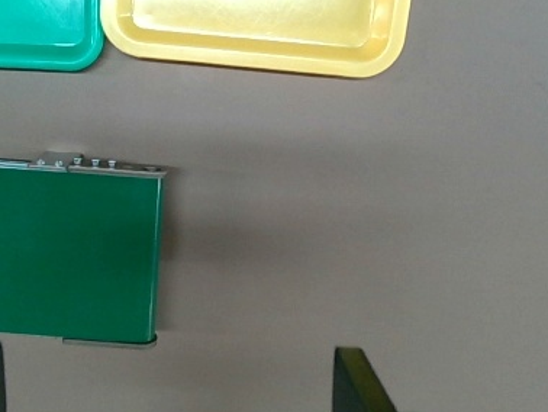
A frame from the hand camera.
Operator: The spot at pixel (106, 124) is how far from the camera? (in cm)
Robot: Roughly 50.7 cm from the viewpoint.
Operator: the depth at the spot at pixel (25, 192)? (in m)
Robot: I'd say 0.447 m.
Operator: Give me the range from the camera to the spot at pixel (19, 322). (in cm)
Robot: 47.8 cm or so.
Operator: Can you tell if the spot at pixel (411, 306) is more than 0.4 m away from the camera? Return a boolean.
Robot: true
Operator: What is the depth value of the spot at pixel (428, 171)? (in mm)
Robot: It's roughly 553 mm from the lens.
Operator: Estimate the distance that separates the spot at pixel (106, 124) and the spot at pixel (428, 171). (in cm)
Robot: Somewhere around 30.9 cm.
